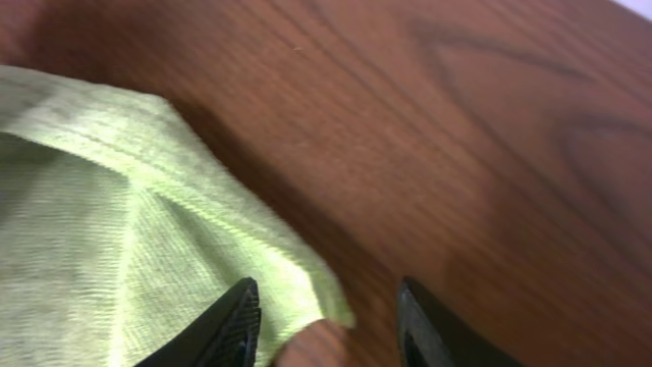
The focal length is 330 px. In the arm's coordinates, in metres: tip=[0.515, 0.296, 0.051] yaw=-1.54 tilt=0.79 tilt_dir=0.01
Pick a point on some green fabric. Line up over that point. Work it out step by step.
Green fabric: pixel (137, 230)
Where the gripper would land: (320, 305)
Error right in the image ~ -0.083 m
Error up in the image ~ 0.032 m
Image right, in the arm's axes = (cos(yaw), sin(yaw)) = (cos(-1.54), sin(-1.54)) = (0.031, -1.000)
Image up, in the arm's axes = (-sin(yaw), cos(yaw)) = (1.000, 0.031)
Move = error right * image right + error up * image up = -0.083 * (0.031, -1.000) + 0.032 * (1.000, 0.031) = (0.029, 0.084) m
Target = tip + move = (0.515, 0.296) + (0.029, 0.084) = (0.544, 0.380) m
Length of the move = sqrt(0.029**2 + 0.084**2) = 0.089 m
Lined up already (within 0.02 m)? 0.089 >= 0.02, so no
